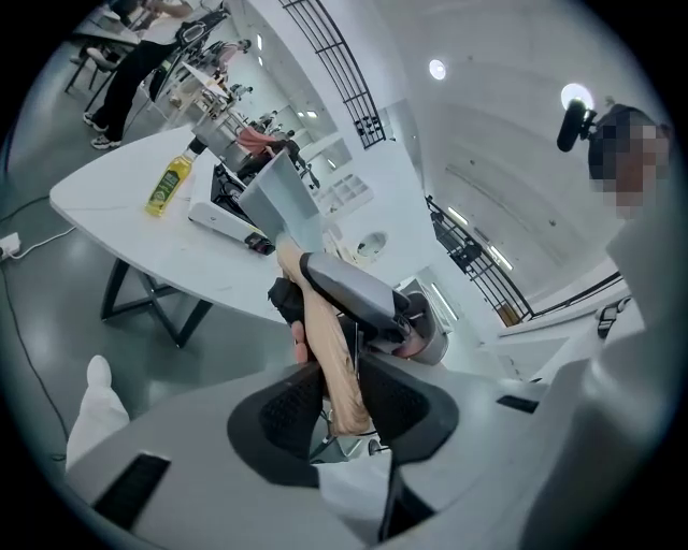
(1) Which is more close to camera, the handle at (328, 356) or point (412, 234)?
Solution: The handle at (328, 356).
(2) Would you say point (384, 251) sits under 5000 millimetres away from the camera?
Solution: Yes.
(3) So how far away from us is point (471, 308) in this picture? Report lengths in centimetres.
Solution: 334.1 centimetres.
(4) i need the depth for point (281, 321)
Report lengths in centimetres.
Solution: 49.1 centimetres.
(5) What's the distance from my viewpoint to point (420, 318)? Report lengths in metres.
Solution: 0.161 metres.
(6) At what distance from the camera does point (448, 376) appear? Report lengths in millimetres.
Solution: 64 millimetres.
